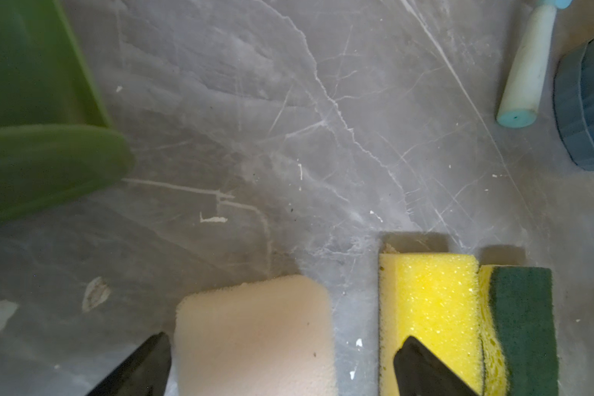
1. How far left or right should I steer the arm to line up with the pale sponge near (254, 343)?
left 10 mm
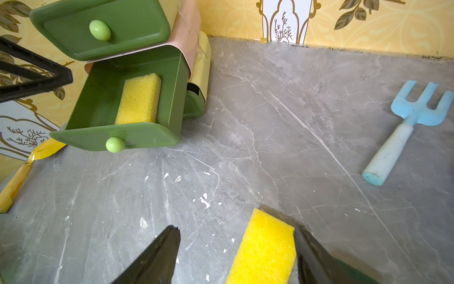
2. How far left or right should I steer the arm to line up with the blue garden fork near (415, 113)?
right 286 mm
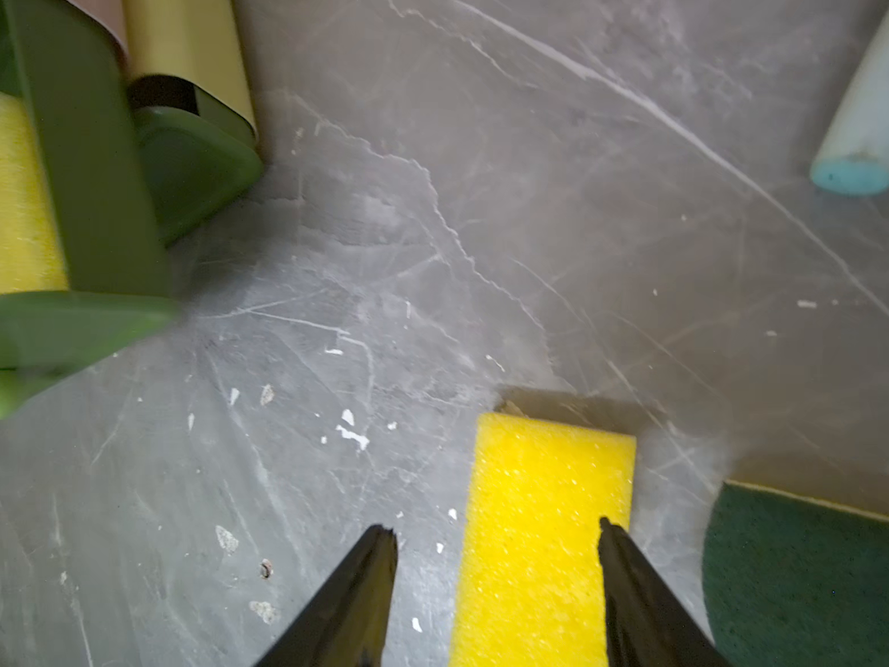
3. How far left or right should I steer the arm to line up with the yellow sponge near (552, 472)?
right 28 mm
